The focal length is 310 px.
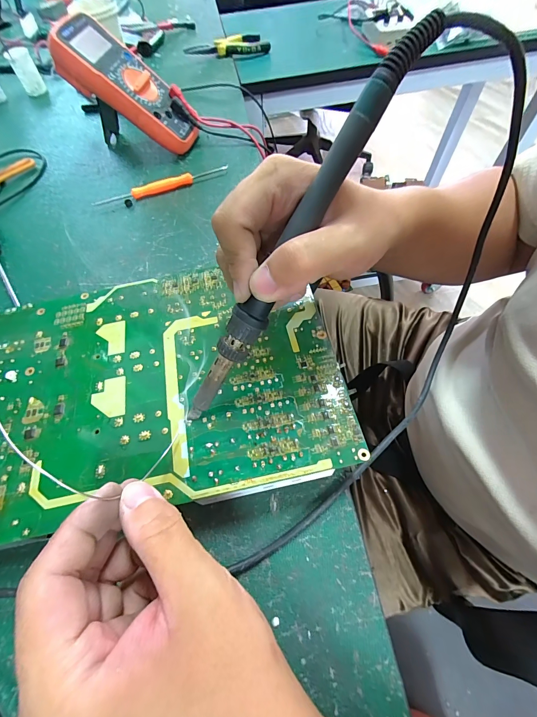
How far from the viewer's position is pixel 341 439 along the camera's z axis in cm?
20.3

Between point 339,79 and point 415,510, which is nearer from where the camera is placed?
point 415,510

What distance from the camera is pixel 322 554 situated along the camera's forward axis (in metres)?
0.20

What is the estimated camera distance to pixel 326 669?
6.77 inches

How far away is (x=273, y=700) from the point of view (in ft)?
0.34

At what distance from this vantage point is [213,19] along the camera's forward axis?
69.5 centimetres

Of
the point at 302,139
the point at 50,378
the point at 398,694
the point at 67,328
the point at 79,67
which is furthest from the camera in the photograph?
the point at 302,139

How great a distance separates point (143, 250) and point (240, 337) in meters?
0.24

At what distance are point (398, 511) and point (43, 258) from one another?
1.736 ft

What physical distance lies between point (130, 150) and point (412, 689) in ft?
4.05

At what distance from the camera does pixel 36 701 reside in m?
0.09

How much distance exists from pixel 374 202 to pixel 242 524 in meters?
0.22

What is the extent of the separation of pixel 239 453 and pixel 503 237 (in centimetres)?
30.3

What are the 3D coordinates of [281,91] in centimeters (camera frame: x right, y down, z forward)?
(2.3, -48.8, 58.7)

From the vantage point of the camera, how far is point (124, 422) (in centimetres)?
21.8

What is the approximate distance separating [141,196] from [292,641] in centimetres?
46.8

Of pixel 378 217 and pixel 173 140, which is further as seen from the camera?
pixel 173 140

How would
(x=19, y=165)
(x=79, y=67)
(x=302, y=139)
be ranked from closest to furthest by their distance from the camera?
1. (x=79, y=67)
2. (x=19, y=165)
3. (x=302, y=139)

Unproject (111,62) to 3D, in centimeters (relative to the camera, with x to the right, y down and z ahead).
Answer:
(-19.1, -35.8, 38.7)

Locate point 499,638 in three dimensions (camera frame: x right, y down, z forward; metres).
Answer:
(0.205, 0.250, 0.265)

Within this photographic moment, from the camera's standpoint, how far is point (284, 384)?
225mm

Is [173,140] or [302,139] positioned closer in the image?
[173,140]

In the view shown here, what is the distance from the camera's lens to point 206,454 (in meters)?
0.20
